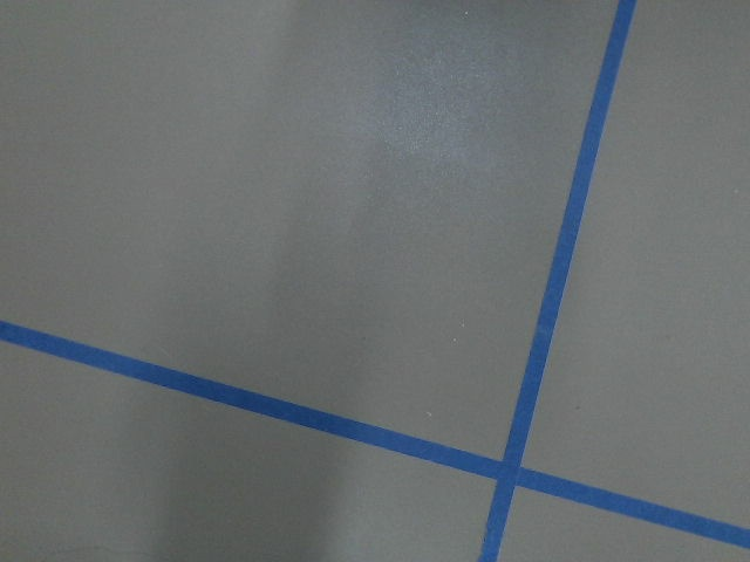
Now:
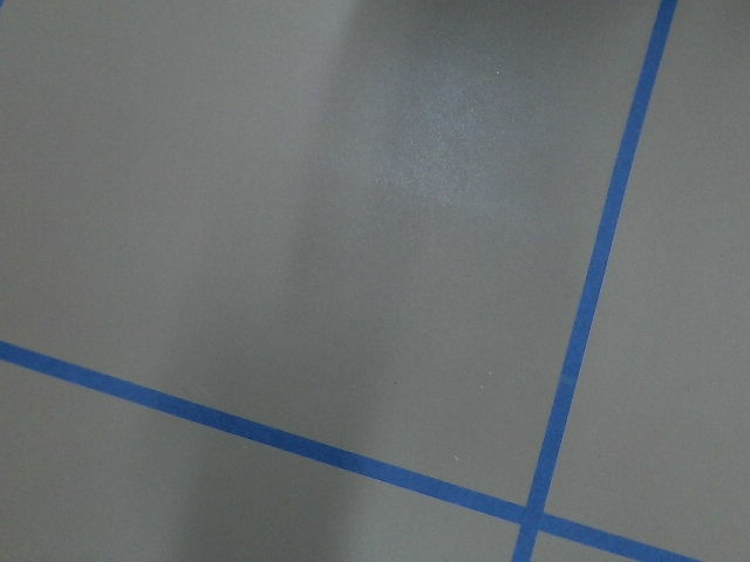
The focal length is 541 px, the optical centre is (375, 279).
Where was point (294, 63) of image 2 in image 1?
[251, 7]
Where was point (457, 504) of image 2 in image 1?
[431, 460]
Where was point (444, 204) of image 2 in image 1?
[412, 151]
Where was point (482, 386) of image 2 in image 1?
[455, 339]
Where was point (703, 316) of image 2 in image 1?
[684, 261]
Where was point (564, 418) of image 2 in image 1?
[540, 370]
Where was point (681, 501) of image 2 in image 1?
[662, 452]
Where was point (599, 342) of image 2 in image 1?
[576, 291]
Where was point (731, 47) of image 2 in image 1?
out of view
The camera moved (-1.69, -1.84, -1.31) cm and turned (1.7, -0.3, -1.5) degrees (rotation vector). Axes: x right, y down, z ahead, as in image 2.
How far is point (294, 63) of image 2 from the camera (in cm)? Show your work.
In image 1: (251, 7)
Lens distortion: small
Corrected for the turn = (251, 7) rotated by (-1.7, 0.3, 1.5) degrees = (263, 24)
Shift in y = 24 - 63 = -39 px
Pixels from centre = 24 - 279 = -255 px
Depth = (focal length * move down - pixels from centre * move ahead) / shift = (541 * (-1.84) - (-255) * (-1.31)) / (-39) = (-995.44 - 334.05) / (-39) = -1329.49 / (-39) = 34.1 cm
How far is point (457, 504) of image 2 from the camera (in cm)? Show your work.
In image 1: (431, 460)
Lens distortion: small
Corrected for the turn = (431, 460) rotated by (-1.7, 0.3, 1.5) degrees = (429, 480)
Shift in x = 429 - 457 = -28 px
Pixels from centre = 429 - 375 = 54 px
Depth = (focal length * move right - pixels from centre * move ahead) / shift = (541 * (-1.69) - 54 * (-1.31)) / (-28) = (-914.29 - (-70.74)) / (-28) = -843.55 / (-28) = 30.1 cm
